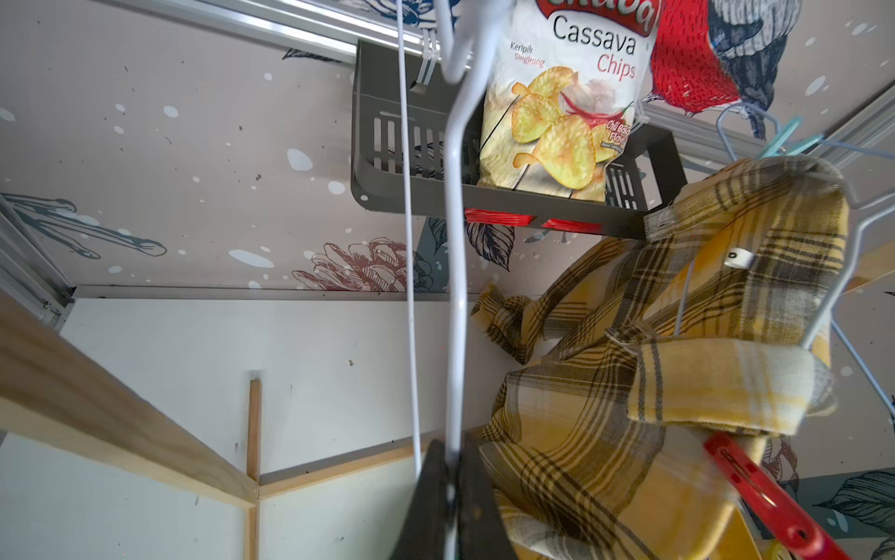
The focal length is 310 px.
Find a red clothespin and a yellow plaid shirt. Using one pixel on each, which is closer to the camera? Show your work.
Red clothespin: pixel (784, 518), depth: about 12.3 cm
Yellow plaid shirt: pixel (610, 485), depth: about 19.0 cm
Depths: 12.3 < 19.0
Closer: red clothespin
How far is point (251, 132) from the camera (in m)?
0.383
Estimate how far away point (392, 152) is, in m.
0.319
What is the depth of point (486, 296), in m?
0.680
